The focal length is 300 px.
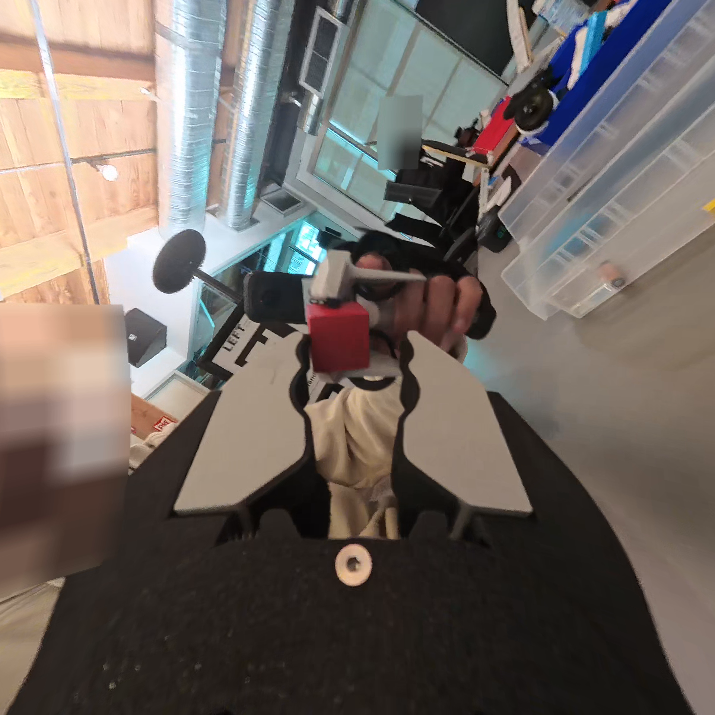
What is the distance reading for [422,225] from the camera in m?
2.399

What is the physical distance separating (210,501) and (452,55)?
5416 mm

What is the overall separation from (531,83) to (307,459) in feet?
4.511

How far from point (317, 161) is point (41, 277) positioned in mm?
4066

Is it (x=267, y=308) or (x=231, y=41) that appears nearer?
(x=267, y=308)

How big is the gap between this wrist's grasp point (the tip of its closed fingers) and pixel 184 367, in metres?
4.488

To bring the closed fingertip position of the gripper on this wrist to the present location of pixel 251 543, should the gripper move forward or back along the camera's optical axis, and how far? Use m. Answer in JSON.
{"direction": "back", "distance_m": 0.091}

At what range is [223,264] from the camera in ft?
10.911

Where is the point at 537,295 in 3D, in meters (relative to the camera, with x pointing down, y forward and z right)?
(-0.065, 0.313, 0.188)

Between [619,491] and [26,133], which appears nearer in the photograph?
[619,491]

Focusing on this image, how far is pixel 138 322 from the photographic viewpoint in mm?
3493

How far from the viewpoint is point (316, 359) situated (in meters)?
0.132

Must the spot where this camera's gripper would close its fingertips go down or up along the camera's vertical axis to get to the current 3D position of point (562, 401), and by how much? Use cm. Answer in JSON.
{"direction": "down", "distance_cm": 5.1}

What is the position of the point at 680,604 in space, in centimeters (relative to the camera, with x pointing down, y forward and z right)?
(11.9, 14.4, 15.5)

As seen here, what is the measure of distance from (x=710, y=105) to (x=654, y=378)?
18.4 cm

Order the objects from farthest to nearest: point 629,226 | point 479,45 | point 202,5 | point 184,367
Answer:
point 184,367
point 479,45
point 202,5
point 629,226

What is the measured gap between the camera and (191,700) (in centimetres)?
3.7

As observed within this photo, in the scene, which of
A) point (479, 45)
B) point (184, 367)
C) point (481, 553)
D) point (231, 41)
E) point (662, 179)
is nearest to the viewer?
point (481, 553)

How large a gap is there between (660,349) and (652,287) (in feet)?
0.237

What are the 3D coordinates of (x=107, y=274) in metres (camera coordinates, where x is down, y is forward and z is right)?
(-0.921, 3.321, -2.773)

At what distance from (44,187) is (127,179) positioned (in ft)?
2.498

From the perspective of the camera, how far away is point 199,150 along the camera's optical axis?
2.658 metres

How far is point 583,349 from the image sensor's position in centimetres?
29.2

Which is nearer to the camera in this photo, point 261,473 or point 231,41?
point 261,473

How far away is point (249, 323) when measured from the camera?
2.445ft

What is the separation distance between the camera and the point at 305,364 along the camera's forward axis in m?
0.119

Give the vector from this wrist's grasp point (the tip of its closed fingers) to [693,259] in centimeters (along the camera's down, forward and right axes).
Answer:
(-6.8, 9.6, 26.9)
